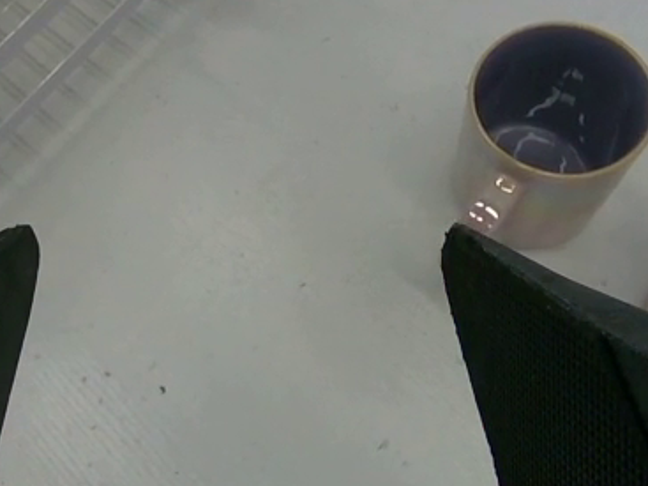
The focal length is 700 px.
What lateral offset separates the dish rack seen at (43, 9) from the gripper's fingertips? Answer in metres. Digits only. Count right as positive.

-0.122

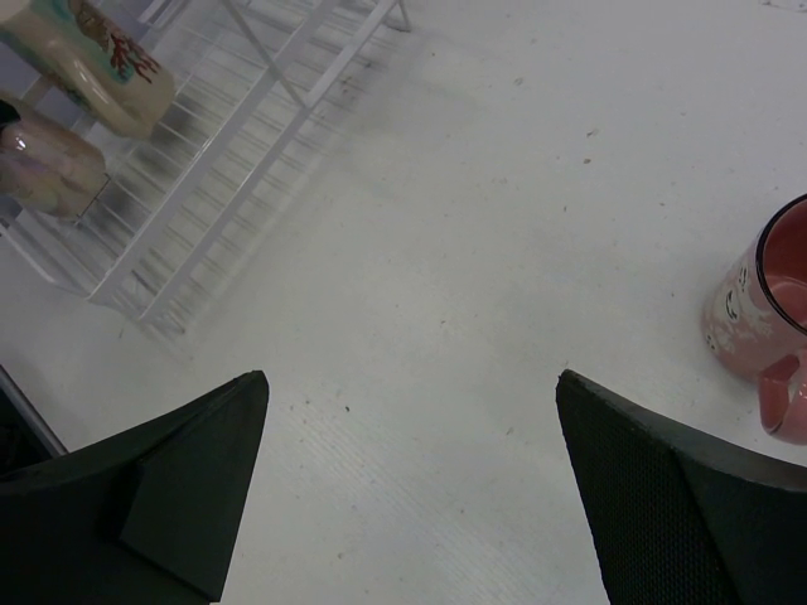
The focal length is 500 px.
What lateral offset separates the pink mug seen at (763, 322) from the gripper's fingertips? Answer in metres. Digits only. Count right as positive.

0.185

